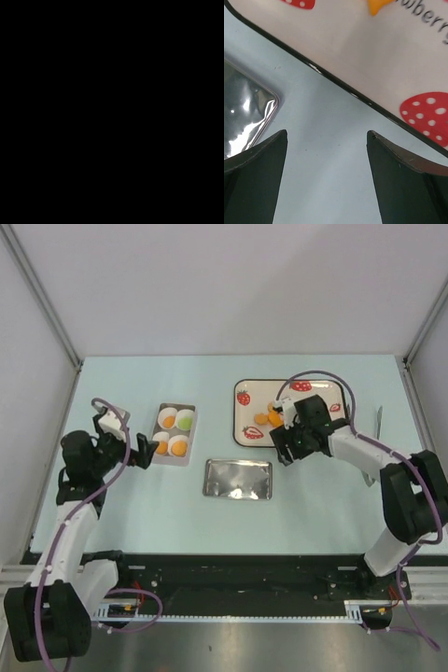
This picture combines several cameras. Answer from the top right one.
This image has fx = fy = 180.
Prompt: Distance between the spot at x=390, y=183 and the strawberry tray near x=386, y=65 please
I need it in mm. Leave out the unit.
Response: 133

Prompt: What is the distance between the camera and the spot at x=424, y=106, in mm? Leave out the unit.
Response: 204

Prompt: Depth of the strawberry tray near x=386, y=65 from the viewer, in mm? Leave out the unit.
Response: 194

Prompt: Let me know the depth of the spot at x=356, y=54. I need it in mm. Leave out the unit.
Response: 191

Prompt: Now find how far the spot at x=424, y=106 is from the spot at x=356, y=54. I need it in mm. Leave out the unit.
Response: 94

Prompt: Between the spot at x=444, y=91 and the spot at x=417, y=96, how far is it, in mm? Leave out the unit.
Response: 29

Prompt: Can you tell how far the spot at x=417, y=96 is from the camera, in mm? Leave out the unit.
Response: 201

